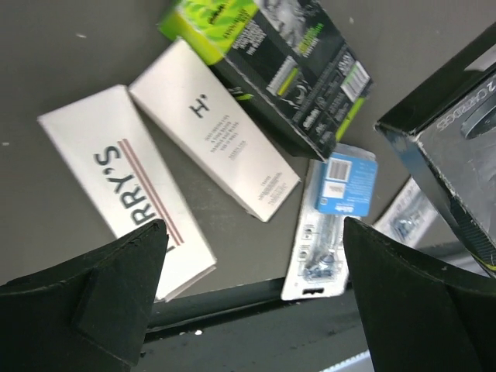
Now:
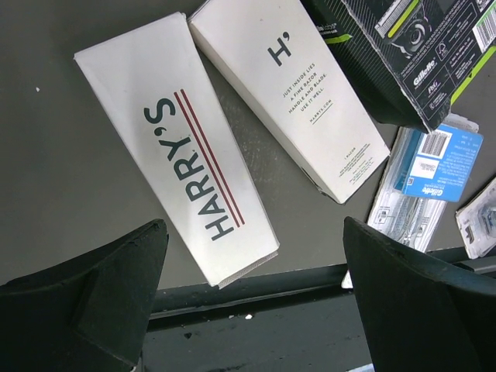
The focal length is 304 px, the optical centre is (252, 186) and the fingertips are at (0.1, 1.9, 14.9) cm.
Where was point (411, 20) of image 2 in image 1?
[294, 83]
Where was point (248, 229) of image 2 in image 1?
[187, 246]
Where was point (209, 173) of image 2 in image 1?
[151, 201]
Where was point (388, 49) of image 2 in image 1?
[280, 103]
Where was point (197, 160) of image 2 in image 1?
[139, 192]
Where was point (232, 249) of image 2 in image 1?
[175, 264]
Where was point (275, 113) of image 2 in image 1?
[201, 153]
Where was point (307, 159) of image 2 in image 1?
[230, 187]
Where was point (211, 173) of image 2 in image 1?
[152, 202]
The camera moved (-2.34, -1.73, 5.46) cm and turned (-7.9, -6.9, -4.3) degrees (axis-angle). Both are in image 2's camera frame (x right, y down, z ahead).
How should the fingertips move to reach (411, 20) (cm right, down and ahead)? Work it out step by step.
Match in image 1: (294, 83)
Lens distortion: small
With the camera's turn undone = (294, 83) rotated by (7.9, 6.9, 4.3) degrees = (346, 35)
Parallax in x = 346 - 411 = -65 px
Pixels from centre = 346 - 252 = 94 px
Depth = (focal length · move right - pixels from centre · move ahead) / parallax = (304 · (-2.34) - 94 · 5.46) / (-65) = (-711.36 - 513.24) / (-65) = -1224.6 / (-65) = 18.8 cm
Right of the camera ≈ 10.0 cm
Down from the camera ≈ -10.4 cm
From the fingertips = (right, down, depth) - fingertips = (10.0, -10.4, 18.8) - (0.1, 1.9, 14.9) = (9.9, -12.3, 3.9) cm
Would the fingertips close on that exact spot? no
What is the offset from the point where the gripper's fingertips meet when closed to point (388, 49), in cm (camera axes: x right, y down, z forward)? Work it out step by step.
Match in image 1: (280, 103)
Lens distortion: small
With the camera's turn undone = (280, 103) rotated by (7.9, 6.9, 4.3) degrees = (328, 58)
Parallax in x = 328 - 388 = -60 px
Pixels from centre = 328 - 252 = 76 px
Depth = (focal length · move right - pixels from centre · move ahead) / parallax = (304 · (-2.34) - 76 · 5.46) / (-60) = (-711.36 - 414.96) / (-60) = -1126.32 / (-60) = 18.8 cm
Right of the camera ≈ 8.6 cm
Down from the camera ≈ -8.6 cm
From the fingertips = (right, down, depth) - fingertips = (8.6, -8.6, 18.8) - (0.1, 1.9, 14.9) = (8.5, -10.5, 3.9) cm
Would the fingertips close on that exact spot? no
